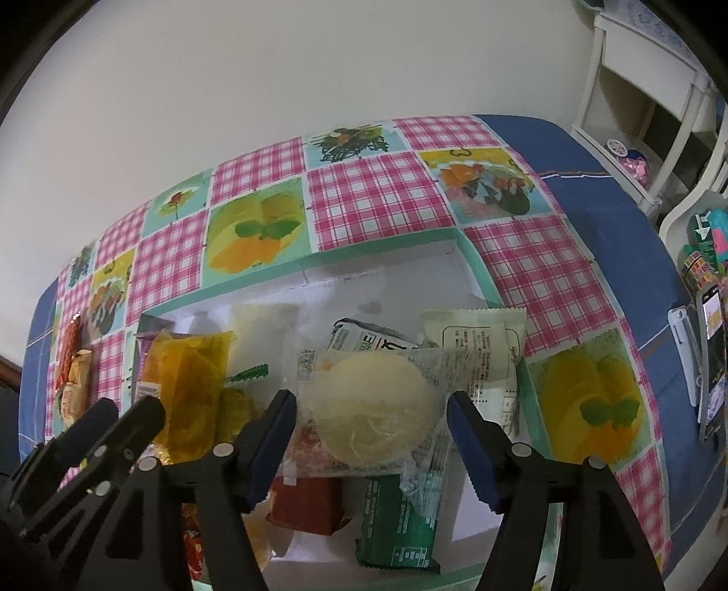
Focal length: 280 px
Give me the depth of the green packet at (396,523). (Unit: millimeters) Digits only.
118
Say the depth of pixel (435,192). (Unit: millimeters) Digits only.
243
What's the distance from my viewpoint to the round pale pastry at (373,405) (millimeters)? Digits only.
103
